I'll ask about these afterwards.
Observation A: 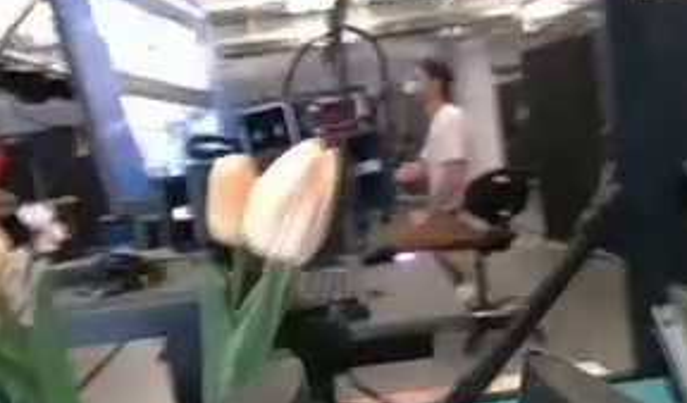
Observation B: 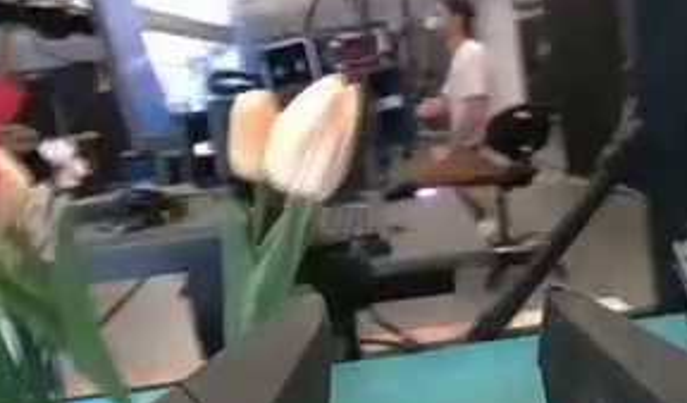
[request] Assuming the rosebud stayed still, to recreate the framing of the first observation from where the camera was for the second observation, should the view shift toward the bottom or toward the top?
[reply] toward the top
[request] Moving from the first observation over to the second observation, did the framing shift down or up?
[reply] down
